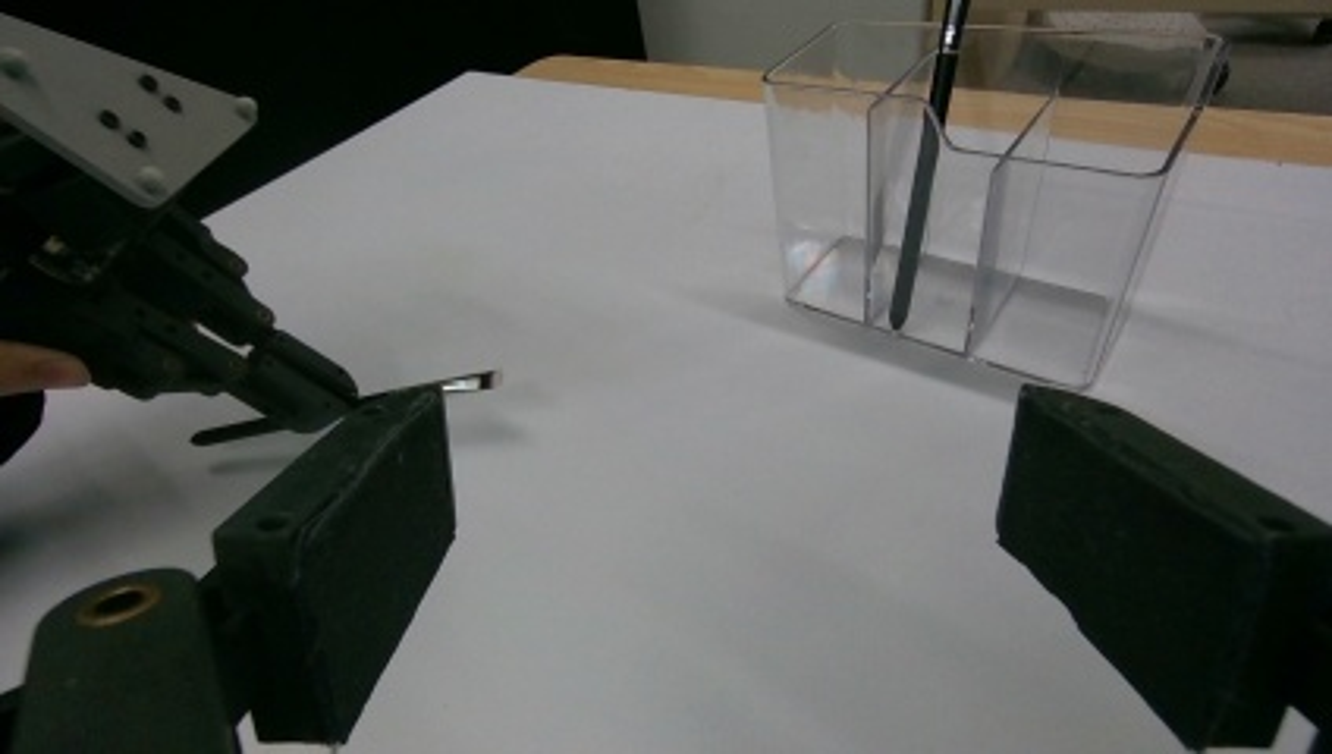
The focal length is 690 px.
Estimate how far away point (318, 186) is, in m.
0.515
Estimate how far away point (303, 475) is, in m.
0.071
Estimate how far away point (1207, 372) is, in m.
0.236
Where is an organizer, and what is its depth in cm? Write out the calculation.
Pixel: (1075, 102)
Edge pixels: (775, 196), (1158, 211)
Apparent size = √((1158 - 775)² + (211 - 196)²) = 383 px
True size ≈ 12.6 cm
Depth = focal length · true size / apparent size = 690 · 12.6 / 383 = 22.7 cm
